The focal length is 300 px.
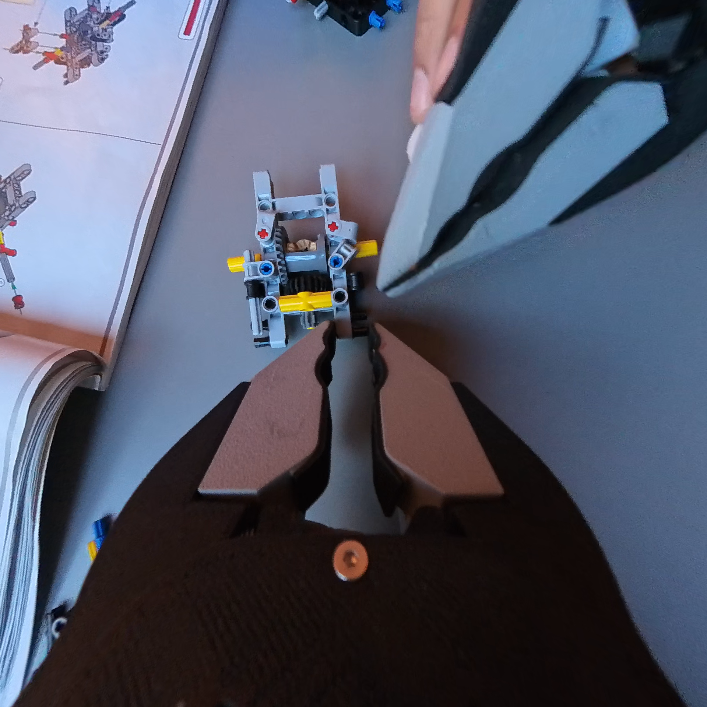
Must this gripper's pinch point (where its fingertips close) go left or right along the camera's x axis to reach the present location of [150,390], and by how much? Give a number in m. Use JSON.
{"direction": "left", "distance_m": 0.104}

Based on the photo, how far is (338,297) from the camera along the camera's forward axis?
0.462 ft

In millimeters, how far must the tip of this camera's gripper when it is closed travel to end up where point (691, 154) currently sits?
210

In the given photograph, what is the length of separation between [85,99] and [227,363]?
0.182 metres

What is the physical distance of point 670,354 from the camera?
0.488 feet

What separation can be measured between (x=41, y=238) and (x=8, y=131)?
74 mm

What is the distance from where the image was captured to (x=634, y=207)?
16.1 cm

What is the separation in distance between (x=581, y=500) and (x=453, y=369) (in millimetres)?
84

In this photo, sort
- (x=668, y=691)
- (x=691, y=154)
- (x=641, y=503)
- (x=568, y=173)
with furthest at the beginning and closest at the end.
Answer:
(x=691, y=154) > (x=641, y=503) > (x=568, y=173) > (x=668, y=691)

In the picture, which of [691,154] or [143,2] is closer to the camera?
[691,154]

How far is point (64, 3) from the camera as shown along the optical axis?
0.186m

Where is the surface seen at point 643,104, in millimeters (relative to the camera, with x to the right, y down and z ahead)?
(87, -75, 90)

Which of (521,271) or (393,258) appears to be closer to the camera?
(393,258)

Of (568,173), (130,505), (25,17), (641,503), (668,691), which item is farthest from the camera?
(25,17)

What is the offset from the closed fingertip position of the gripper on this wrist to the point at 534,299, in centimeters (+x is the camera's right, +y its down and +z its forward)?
(9.4, -1.3, 0.2)

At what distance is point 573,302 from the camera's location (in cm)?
15.4

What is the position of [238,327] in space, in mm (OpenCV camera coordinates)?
(-61, -14, 157)

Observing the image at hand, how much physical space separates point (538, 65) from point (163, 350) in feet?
0.608

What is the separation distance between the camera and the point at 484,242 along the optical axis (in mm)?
112

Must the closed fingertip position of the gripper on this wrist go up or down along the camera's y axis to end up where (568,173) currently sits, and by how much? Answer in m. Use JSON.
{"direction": "up", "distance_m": 0.045}

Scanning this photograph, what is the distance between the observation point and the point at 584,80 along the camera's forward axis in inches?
3.60

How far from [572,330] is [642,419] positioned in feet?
0.175

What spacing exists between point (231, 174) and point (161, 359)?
0.111 meters

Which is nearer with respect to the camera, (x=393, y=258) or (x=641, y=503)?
(x=393, y=258)

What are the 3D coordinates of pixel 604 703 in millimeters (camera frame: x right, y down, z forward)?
(31, 43, 37)

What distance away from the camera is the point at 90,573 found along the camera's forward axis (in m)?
0.051

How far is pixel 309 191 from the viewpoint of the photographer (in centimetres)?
16.8
